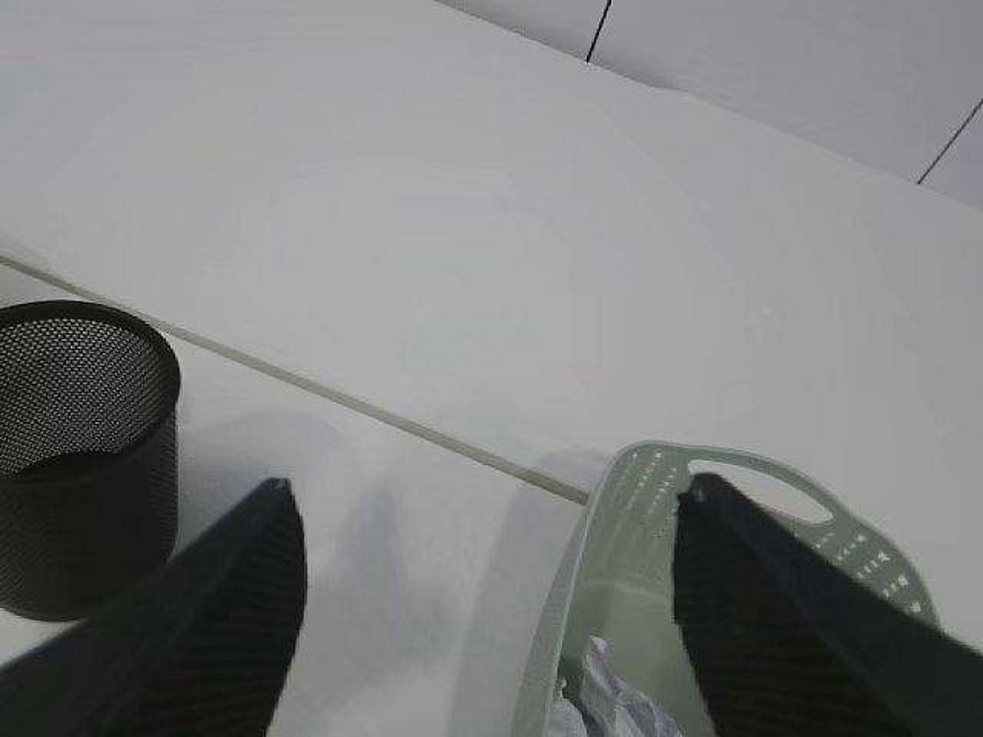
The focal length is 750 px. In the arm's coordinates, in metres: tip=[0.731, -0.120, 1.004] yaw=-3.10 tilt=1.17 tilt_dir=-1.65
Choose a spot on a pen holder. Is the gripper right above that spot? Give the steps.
Pen holder: pixel (77, 447)
Spot straight below the gripper: below the picture
Gap right in the picture ~ -0.129 m
Gap up in the picture ~ 0.138 m
Picture right, in the arm's axes = (cos(yaw), sin(yaw)) = (cos(-3.10), sin(-3.10)) = (-0.999, -0.042)
Picture up, in the arm's axes = (-sin(yaw), cos(yaw)) = (0.042, -0.999)
Move = gap right * picture right + gap up * picture up = -0.129 * (-0.999, -0.042) + 0.138 * (0.042, -0.999) = (0.135, -0.132) m
New position = tip + move = (0.731, -0.120) + (0.135, -0.132) = (0.866, -0.252) m
Distance to move = sqrt(0.135**2 + (-0.132)**2) = 0.189 m
Lined up (within 0.02 m)? 0.189 >= 0.02, so no
